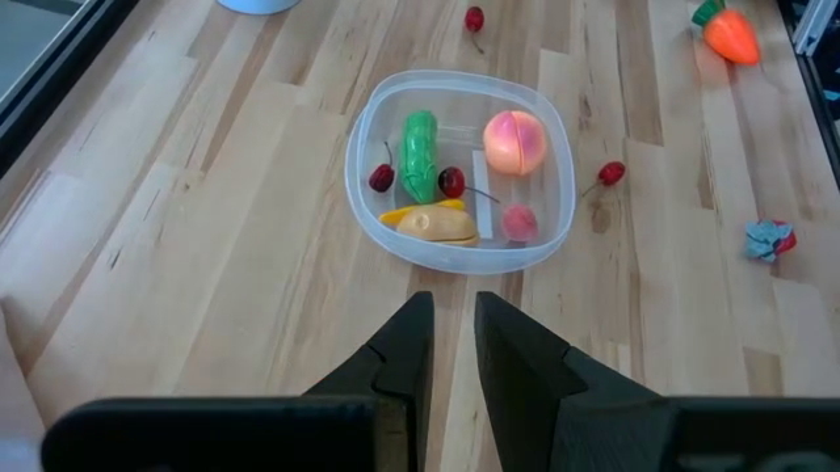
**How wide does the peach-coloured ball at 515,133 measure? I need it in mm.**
50

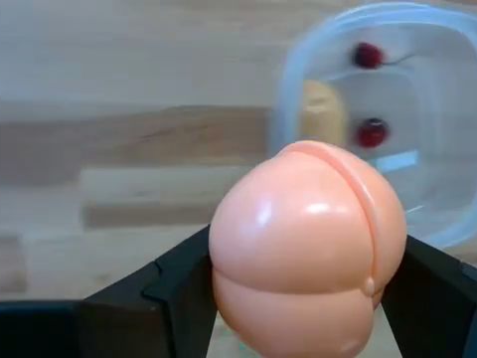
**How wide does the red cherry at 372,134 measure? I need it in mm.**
23

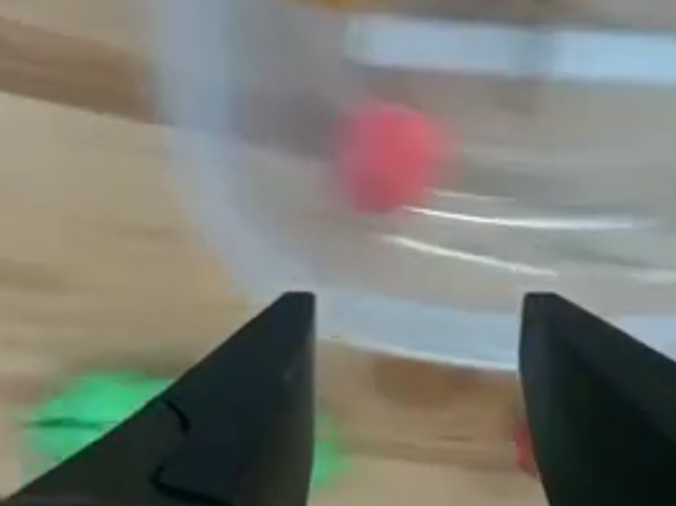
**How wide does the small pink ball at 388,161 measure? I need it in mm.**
26

